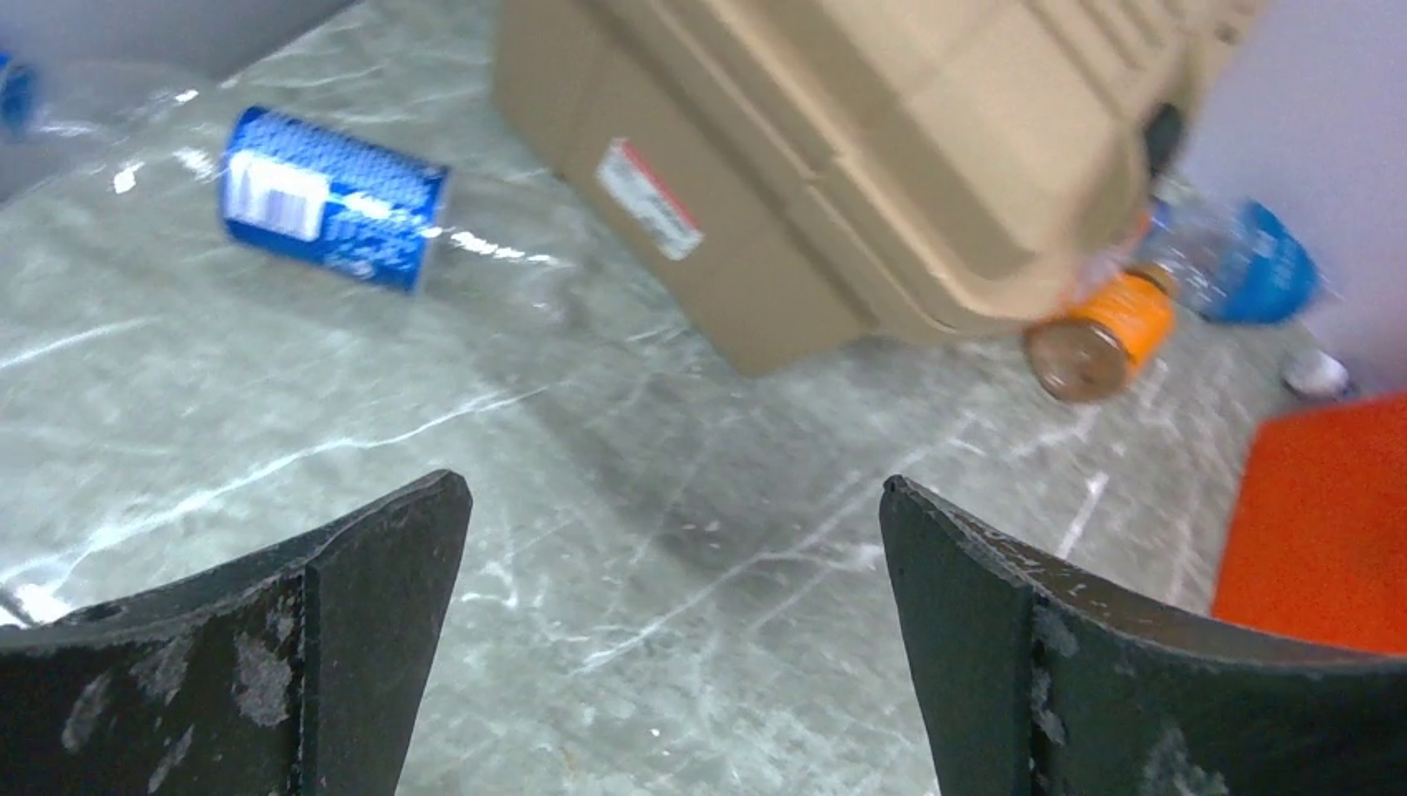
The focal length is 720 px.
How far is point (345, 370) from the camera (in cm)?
32.0
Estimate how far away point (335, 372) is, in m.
0.32
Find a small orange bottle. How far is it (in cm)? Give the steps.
Pixel: (1092, 347)
Opposite edges: (1041, 381), (1173, 298)
Apparent size = √((1173 - 1041)² + (381 - 298)²) = 156 px
Physical size ≈ 10.1 cm
Depth = focal length × physical size / apparent size = 720 × 10.1 / 156 = 46.6 cm
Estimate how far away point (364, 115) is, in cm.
34.4
